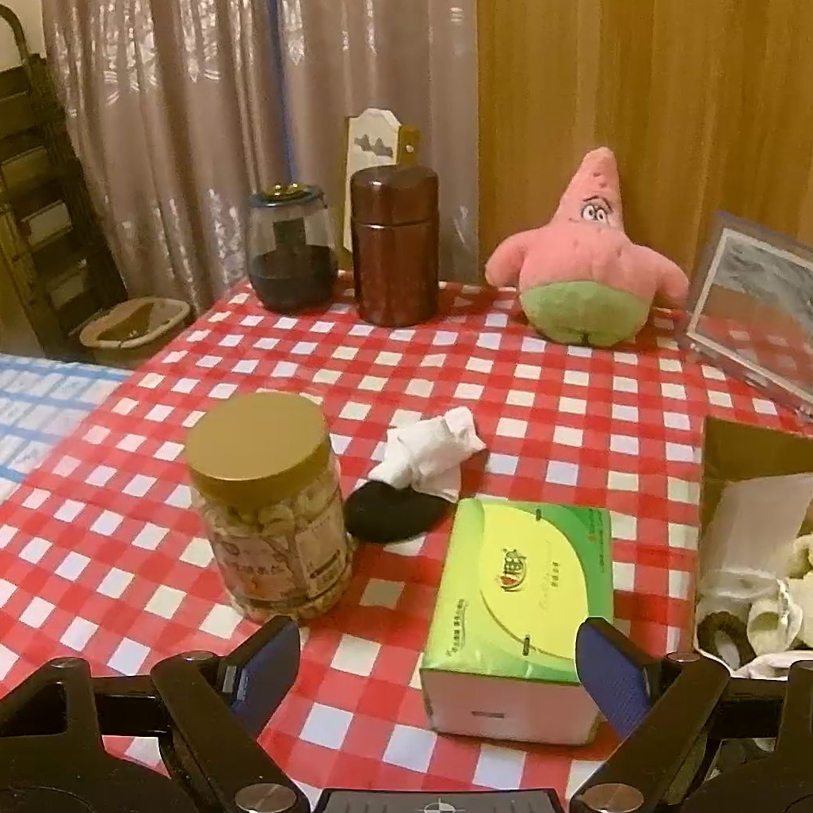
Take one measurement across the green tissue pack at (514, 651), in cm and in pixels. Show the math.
Real size: about 14.5 cm
Edges: (505, 741), (531, 503)
Size in the image = sqrt((531 - 505)^2 + (741 - 503)^2) = 239 px
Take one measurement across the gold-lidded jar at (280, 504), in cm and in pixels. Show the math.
Real size: about 9.2 cm
Edges: (200, 519), (341, 494)
Size in the image = sqrt((341 - 200)^2 + (519 - 494)^2) = 143 px
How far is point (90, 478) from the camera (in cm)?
52.6
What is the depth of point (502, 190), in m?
0.73
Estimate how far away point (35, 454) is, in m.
1.02
